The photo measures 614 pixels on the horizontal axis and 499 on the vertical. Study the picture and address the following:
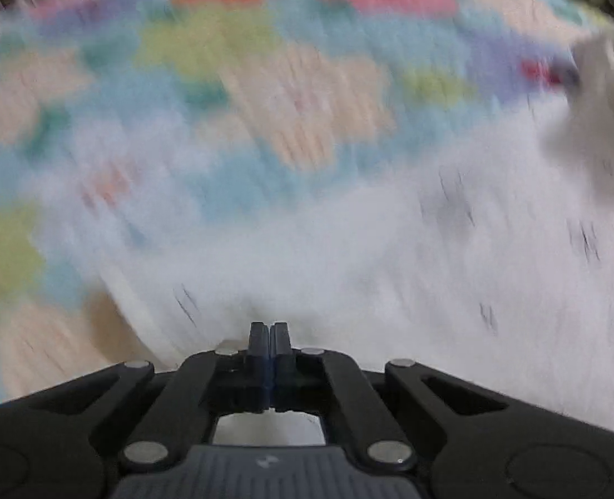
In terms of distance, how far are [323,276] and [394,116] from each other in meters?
0.133

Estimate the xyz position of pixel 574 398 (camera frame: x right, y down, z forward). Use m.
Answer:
(0.130, 0.070, 0.162)

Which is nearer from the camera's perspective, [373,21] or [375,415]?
[375,415]

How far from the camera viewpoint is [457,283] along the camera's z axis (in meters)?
0.196

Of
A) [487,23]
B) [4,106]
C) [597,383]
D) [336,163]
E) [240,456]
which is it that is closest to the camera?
[240,456]

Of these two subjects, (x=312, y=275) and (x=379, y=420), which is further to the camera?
(x=312, y=275)

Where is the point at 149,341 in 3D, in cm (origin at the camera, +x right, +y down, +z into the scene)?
(-7.2, 4.3, 18.1)

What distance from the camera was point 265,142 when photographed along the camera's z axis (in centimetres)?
25.9

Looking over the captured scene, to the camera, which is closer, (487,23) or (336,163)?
(336,163)

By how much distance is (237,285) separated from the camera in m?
0.200

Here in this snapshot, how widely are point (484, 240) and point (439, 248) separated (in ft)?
0.091

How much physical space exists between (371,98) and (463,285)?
6.07 inches

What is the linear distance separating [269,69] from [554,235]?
0.237 meters

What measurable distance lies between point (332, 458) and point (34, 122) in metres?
0.354

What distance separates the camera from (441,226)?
0.708 feet

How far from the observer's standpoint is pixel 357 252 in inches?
8.21

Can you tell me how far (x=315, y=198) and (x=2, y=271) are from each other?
0.197m

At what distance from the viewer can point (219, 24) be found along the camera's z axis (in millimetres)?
359

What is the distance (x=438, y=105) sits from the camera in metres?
0.276

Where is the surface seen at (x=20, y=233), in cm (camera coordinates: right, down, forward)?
(-18.3, -1.0, 22.5)

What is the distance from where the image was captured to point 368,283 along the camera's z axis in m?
0.198

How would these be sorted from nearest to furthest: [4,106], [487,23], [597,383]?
[597,383]
[4,106]
[487,23]

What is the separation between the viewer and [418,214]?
0.221 m
